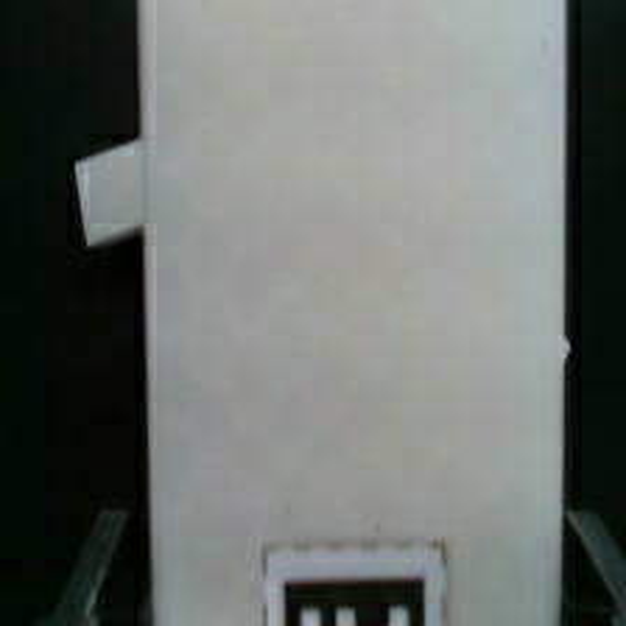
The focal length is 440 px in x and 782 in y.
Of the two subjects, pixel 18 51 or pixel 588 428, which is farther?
pixel 588 428

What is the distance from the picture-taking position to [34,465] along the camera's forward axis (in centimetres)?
22.1

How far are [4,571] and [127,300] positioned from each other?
99 mm

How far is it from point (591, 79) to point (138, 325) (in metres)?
0.259

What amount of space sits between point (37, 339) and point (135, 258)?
0.170 feet

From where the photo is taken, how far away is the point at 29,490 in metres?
0.221

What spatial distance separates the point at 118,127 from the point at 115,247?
3.3cm

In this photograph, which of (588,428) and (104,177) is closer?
(104,177)

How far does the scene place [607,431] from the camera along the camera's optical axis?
26.0 cm

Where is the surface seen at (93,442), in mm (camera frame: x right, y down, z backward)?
(-113, 38, -224)

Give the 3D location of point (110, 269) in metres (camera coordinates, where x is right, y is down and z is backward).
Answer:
(-0.104, -0.011, -0.221)

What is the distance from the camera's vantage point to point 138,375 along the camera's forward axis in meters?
0.225

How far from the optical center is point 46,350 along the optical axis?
0.720 ft

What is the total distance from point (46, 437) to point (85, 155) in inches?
3.21

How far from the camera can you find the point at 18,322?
0.217 meters

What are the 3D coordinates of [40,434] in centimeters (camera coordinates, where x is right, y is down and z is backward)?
(-13.8, 3.5, -22.1)

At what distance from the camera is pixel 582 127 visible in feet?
0.825

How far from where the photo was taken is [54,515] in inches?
8.79

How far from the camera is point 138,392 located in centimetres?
22.6

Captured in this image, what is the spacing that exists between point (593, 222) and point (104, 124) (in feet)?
0.876
